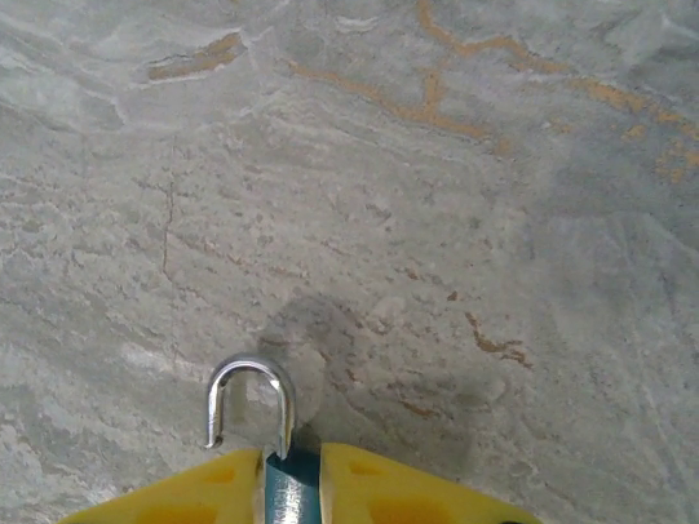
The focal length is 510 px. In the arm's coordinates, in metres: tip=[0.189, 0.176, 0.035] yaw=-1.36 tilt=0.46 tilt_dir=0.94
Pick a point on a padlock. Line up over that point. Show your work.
Padlock: pixel (293, 518)
Spot straight below the gripper: (325, 423)
Gap right in the picture ≈ -0.004 m
Gap up in the picture ≈ -0.019 m
Picture right, in the arm's axes = (cos(yaw), sin(yaw)) = (cos(-1.36), sin(-1.36)) = (0.209, -0.978)
Picture up, in the arm's axes = (-sin(yaw), cos(yaw)) = (0.978, 0.209)
Move = gap right × picture right + gap up × picture up = -0.004 × (0.209, -0.978) + (-0.019) × (0.978, 0.209) = (-0.019, 0.000) m
New position = tip + move = (0.189, 0.176) + (-0.019, 0.000) = (0.170, 0.176) m
Distance to move = √((-0.019)² + 0.000²) = 0.019 m
Lined up to begin with (within 0.02 m)? 0.019 < 0.02, so yes
